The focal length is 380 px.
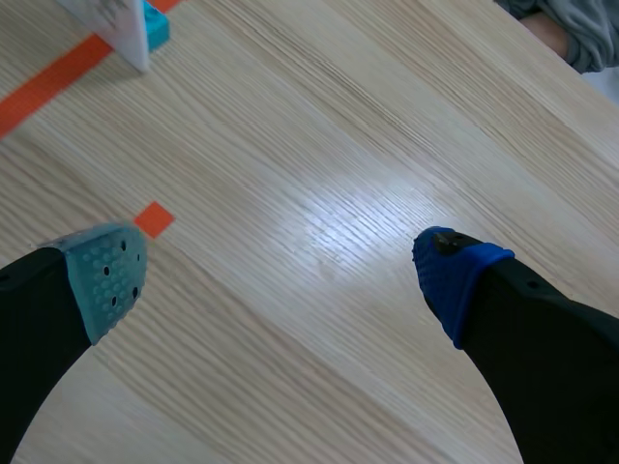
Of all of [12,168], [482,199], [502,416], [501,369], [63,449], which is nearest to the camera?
[501,369]

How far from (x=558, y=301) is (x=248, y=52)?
11.72 inches

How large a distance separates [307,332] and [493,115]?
26.9 centimetres

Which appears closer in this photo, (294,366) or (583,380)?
(583,380)

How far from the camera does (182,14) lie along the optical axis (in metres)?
0.296

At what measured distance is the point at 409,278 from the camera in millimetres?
293

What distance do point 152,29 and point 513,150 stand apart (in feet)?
1.058

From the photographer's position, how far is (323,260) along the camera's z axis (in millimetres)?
278

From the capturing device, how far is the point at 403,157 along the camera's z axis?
12.56 inches

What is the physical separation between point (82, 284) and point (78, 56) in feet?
0.806

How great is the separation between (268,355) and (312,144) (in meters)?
0.161

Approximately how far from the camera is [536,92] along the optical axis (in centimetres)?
38.1

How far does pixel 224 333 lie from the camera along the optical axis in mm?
247

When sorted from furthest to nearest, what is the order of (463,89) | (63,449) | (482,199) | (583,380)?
1. (463,89)
2. (482,199)
3. (63,449)
4. (583,380)

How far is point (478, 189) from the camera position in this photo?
0.332 meters

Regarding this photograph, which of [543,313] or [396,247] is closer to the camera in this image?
[543,313]

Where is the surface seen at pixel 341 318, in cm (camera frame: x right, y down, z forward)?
(1.9, 6.3, 27.1)

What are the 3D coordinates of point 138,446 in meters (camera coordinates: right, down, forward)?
(-0.104, 0.127, 0.219)

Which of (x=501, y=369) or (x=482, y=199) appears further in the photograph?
(x=482, y=199)

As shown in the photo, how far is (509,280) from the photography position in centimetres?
8.3

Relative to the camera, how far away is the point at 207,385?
23.7 cm

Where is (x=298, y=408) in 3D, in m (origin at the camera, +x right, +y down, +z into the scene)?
(-0.011, 0.118, 0.248)

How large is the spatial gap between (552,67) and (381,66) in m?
0.204
